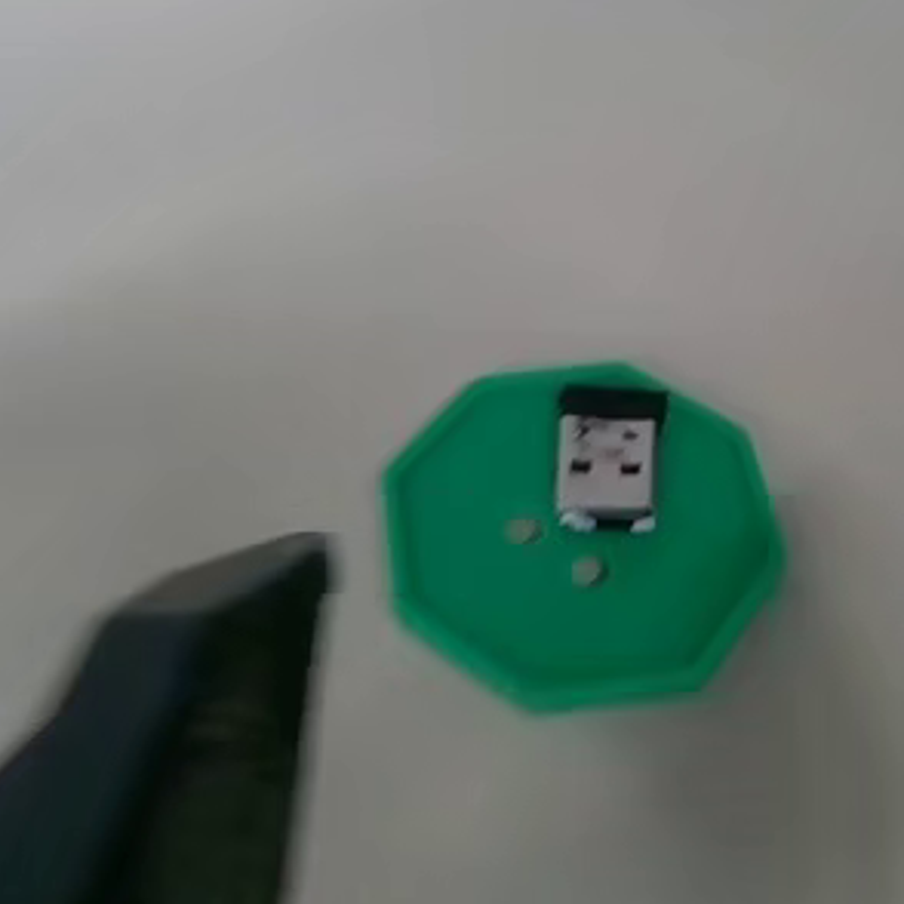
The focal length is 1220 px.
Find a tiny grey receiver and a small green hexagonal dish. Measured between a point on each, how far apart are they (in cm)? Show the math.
Tiny grey receiver: pixel (610, 462), depth ≈ 15.2 cm
Small green hexagonal dish: pixel (579, 542), depth ≈ 14.8 cm
Difference in the image plane ≈ 1.0 cm
Depth difference = 15.2 - 14.8 = 0.4 cm
Straight-line distance = sqrt(difference in the image plane^2 + depth difference^2) = sqrt(1.0^2 + 0.4^2) = 1.1 cm
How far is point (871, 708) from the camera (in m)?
0.138
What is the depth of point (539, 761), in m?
0.134
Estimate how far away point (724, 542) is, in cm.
15.0
